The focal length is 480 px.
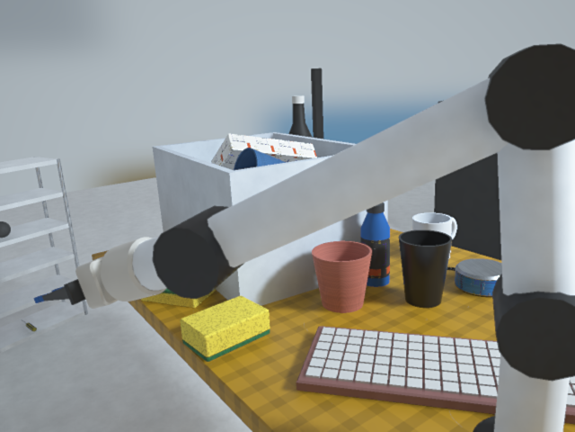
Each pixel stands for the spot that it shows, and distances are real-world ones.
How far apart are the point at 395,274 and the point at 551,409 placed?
0.491 meters

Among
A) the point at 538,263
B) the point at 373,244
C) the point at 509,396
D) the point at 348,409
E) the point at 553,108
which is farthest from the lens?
the point at 373,244

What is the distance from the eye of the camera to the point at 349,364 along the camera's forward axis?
0.573 metres

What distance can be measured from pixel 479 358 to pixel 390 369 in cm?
10.8

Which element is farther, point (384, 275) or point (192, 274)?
point (384, 275)

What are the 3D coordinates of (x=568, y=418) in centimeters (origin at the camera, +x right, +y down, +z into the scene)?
(28.1, 20.2, 48.2)

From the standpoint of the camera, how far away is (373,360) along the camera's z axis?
584 millimetres

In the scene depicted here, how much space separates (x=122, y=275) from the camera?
0.466 m

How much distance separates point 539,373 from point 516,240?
0.330ft

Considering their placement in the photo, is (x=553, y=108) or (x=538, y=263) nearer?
(x=553, y=108)

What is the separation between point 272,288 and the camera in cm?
77.4

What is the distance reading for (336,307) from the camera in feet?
2.398

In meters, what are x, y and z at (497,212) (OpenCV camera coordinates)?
(1.106, -0.017, 2.542)

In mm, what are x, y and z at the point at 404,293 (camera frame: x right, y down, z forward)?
(185, 122, 760)

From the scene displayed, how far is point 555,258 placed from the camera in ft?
1.122

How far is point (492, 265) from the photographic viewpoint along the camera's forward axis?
2.587 feet

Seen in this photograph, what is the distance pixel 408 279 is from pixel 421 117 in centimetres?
42.4

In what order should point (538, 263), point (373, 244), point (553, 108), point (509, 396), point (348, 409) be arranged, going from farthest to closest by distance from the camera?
point (373, 244), point (348, 409), point (509, 396), point (538, 263), point (553, 108)

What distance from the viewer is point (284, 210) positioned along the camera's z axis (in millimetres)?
391

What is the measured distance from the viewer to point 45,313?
2.235 metres

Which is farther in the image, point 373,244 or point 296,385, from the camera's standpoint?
point 373,244

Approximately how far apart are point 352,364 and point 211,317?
0.206m

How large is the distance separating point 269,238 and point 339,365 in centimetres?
24.3
